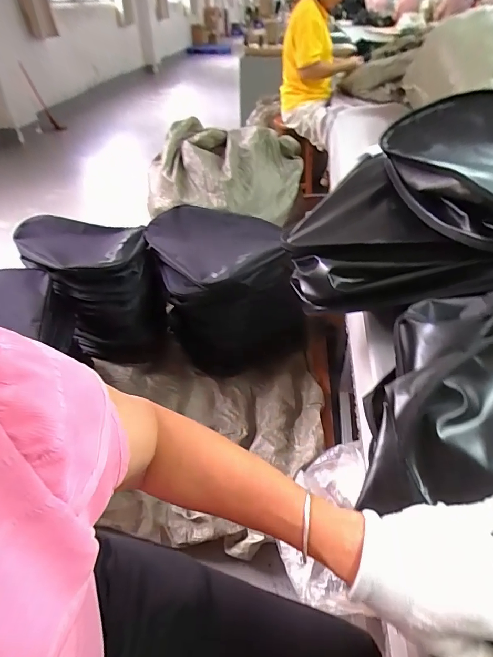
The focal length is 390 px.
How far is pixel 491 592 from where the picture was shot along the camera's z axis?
0.870 ft

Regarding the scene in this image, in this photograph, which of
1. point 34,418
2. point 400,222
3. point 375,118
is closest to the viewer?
point 34,418

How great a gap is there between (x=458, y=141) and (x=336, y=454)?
0.797m

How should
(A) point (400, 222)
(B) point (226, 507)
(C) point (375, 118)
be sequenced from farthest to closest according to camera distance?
(C) point (375, 118) → (A) point (400, 222) → (B) point (226, 507)

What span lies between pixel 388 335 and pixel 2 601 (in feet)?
1.860

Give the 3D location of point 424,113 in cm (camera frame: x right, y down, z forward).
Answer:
(33.1, -40.1, 72.9)

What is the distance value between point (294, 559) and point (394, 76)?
2074 mm

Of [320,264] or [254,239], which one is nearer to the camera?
[320,264]

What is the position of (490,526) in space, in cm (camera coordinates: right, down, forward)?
(18.0, 14.6, 28.9)

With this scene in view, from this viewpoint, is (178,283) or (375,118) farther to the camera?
(375,118)

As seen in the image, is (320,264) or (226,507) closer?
(226,507)

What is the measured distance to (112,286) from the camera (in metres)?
1.231

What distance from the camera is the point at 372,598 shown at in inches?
11.29

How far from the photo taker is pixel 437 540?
29.4cm

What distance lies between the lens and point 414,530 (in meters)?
0.306

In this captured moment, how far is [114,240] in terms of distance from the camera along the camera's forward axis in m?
1.379

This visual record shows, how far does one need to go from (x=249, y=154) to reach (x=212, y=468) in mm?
1562

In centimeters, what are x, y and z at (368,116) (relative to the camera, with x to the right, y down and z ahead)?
(56.4, -97.9, 180.8)

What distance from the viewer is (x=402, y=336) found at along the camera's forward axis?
0.468 meters

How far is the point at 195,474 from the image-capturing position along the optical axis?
1.128ft

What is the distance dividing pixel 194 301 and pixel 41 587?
1057 mm

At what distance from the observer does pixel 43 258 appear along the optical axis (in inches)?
48.47

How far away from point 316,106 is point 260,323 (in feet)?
5.122
